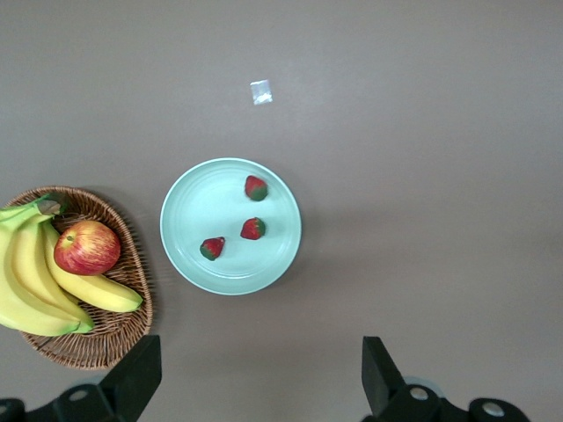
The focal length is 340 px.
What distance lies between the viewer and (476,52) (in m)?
0.453

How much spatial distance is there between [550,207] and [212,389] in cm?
58.6

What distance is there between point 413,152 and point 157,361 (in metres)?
0.434

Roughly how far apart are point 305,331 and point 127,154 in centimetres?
37.2

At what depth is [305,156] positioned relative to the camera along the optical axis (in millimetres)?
481

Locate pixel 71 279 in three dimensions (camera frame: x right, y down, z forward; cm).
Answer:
(-28.7, 8.7, 45.7)

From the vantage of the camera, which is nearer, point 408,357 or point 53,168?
point 53,168

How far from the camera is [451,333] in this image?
1.734 feet

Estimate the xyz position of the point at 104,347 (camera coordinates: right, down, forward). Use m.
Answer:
(-0.273, 0.202, 0.513)

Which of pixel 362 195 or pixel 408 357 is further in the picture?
pixel 408 357

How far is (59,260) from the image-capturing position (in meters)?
0.428

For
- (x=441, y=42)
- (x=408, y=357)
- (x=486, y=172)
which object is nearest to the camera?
(x=441, y=42)

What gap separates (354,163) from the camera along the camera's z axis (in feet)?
1.581

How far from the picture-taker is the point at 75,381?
1.797ft

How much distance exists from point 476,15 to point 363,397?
583mm

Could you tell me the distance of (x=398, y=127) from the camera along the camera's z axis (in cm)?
47.2

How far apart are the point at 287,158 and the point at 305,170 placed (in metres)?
0.031

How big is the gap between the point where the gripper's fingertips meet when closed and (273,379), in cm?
43.1

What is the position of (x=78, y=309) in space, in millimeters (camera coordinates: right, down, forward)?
(-287, 131, 472)

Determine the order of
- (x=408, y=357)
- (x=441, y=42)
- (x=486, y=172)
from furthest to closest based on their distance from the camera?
(x=408, y=357) → (x=486, y=172) → (x=441, y=42)

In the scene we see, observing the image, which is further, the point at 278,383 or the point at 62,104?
the point at 278,383

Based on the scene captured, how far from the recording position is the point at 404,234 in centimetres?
50.0

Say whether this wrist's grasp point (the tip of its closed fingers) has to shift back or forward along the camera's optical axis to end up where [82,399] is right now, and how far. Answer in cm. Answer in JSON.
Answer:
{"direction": "back", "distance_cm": 6.4}

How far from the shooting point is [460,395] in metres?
0.548

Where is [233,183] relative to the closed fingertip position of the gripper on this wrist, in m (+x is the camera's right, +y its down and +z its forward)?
(-0.061, -0.107, 0.318)

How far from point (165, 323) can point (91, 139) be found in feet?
0.964

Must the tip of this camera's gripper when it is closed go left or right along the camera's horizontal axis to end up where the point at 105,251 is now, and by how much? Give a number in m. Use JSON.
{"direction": "left", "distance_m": 0.223}
